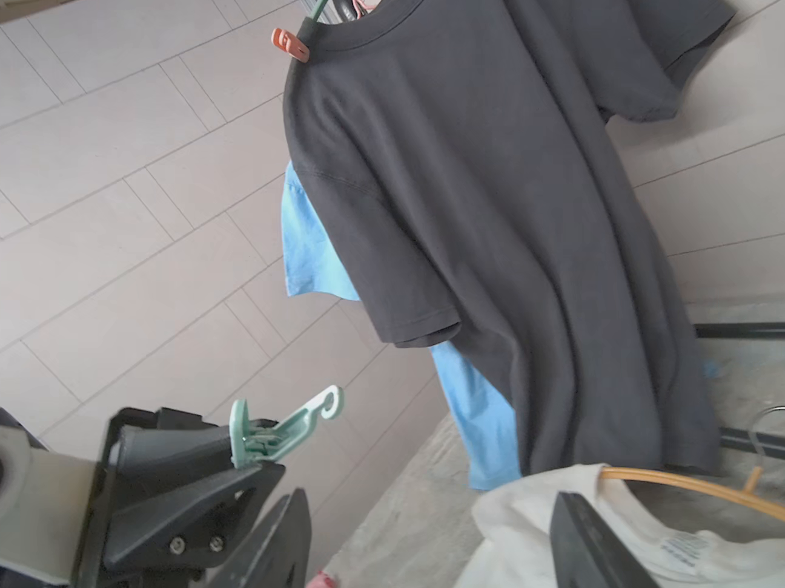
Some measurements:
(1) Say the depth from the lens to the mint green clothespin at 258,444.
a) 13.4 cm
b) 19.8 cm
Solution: b
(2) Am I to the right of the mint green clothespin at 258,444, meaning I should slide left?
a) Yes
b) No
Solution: a
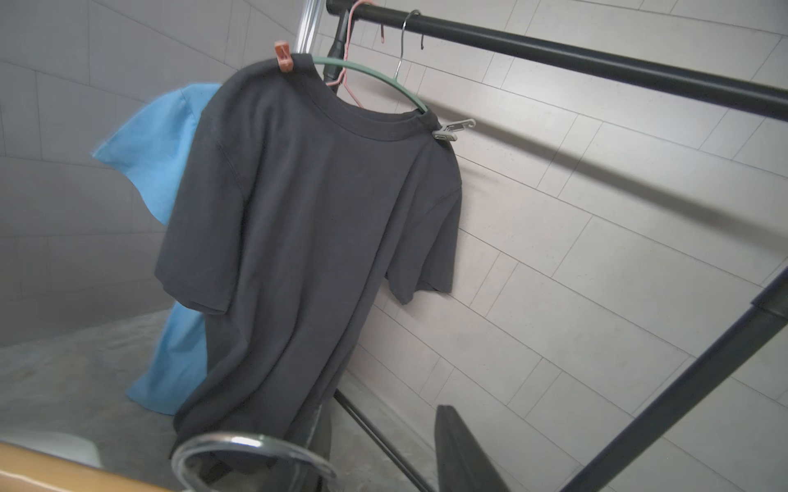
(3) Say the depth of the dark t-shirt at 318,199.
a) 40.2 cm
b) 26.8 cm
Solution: a
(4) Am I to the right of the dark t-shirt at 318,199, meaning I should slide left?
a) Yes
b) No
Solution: a
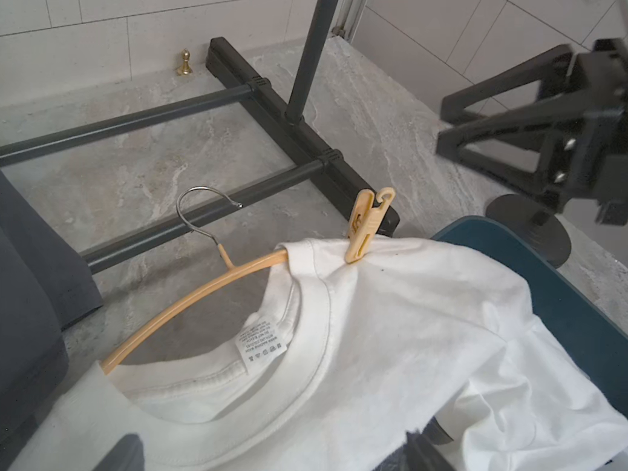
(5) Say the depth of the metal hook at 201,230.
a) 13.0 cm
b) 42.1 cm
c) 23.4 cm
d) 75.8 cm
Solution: b
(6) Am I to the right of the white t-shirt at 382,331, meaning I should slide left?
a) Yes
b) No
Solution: b
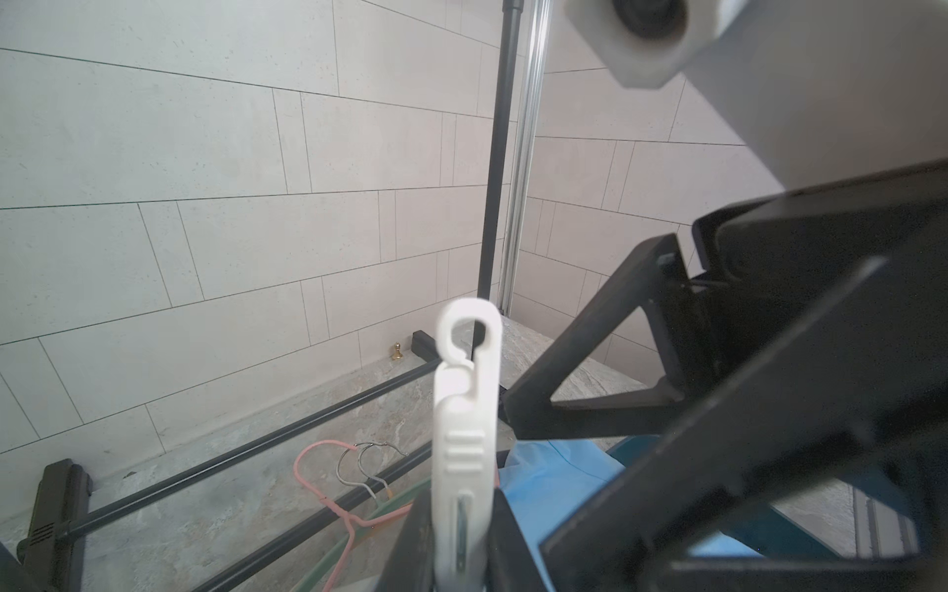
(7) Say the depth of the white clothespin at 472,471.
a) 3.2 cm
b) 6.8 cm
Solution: b
